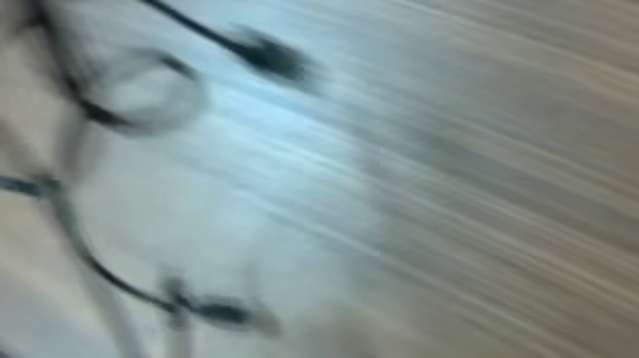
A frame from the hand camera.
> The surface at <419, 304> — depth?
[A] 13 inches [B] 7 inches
A
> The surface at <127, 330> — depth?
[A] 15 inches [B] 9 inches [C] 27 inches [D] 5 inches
A
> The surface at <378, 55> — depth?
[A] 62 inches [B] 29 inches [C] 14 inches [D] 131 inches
C
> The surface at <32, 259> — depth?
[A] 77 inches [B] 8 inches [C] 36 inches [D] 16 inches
D
